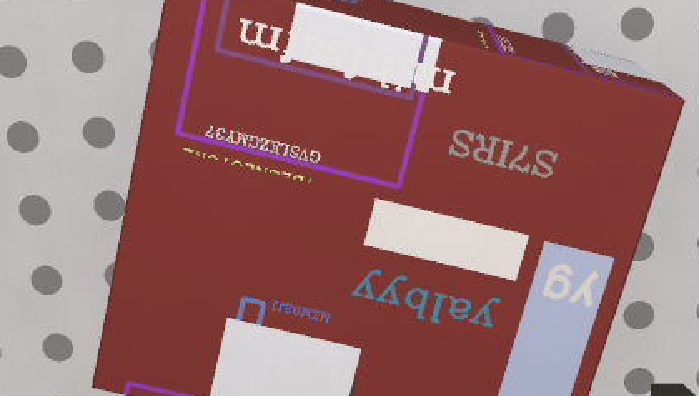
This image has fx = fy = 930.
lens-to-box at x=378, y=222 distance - 20.5 centimetres
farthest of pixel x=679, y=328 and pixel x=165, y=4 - pixel x=679, y=328
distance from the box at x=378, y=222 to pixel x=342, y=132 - 2.2 centimetres
